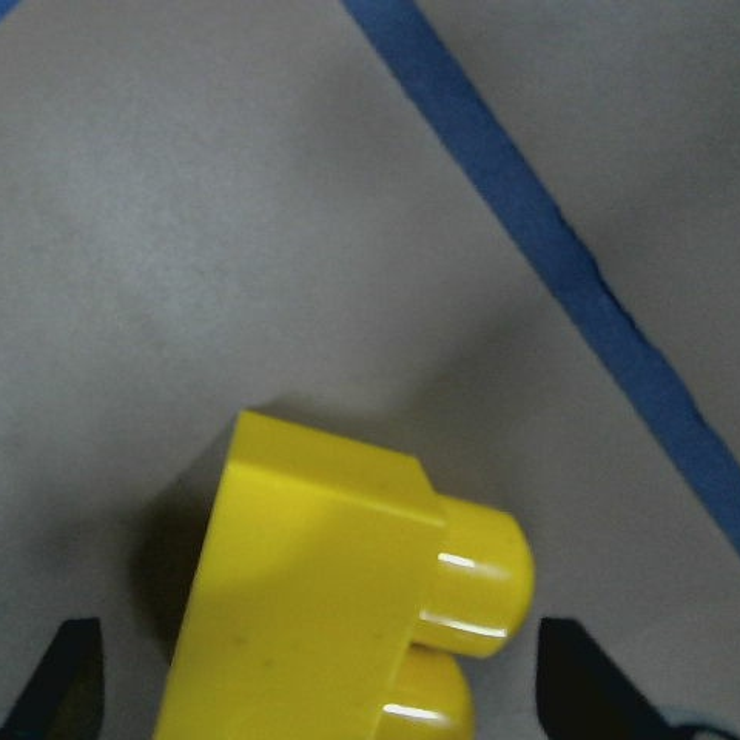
**Question:** gap between jaw tips and the yellow block?
**Answer:** About 0.048 m from the yellow block.

